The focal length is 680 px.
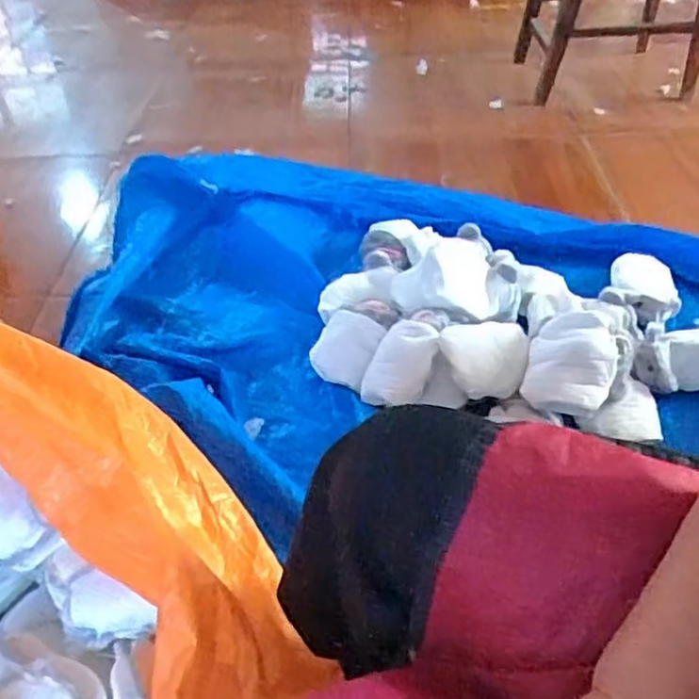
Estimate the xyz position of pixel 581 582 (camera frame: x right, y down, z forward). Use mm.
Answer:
(137, 138, 403)

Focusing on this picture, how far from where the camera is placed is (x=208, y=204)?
4.395 feet

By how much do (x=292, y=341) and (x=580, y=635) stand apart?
854 mm

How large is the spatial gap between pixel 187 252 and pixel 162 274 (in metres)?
0.07

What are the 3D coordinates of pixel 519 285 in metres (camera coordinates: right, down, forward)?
(0.278, -0.104, 1.118)

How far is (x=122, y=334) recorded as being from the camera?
3.801 ft

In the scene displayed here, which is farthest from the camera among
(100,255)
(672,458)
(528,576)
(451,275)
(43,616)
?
(100,255)

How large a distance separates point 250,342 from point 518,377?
1.522 feet

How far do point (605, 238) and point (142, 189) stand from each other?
0.90 meters

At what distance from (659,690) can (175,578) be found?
0.35m

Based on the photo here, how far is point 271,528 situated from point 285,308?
0.46m

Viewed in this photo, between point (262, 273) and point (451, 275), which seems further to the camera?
point (262, 273)

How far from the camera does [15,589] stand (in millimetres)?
732

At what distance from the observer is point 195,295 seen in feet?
4.09

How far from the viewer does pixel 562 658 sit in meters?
0.40

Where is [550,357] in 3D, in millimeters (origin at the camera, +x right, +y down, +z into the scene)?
(286, 11, 974)

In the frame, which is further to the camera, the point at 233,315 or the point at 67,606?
the point at 233,315

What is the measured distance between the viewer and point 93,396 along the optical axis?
0.71 metres

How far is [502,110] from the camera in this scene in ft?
5.81

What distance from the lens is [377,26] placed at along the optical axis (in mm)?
2313

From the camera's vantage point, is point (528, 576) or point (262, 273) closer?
point (528, 576)

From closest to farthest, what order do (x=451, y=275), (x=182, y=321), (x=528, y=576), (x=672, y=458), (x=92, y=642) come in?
(x=528, y=576) < (x=672, y=458) < (x=92, y=642) < (x=451, y=275) < (x=182, y=321)

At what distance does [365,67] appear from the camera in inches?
79.95
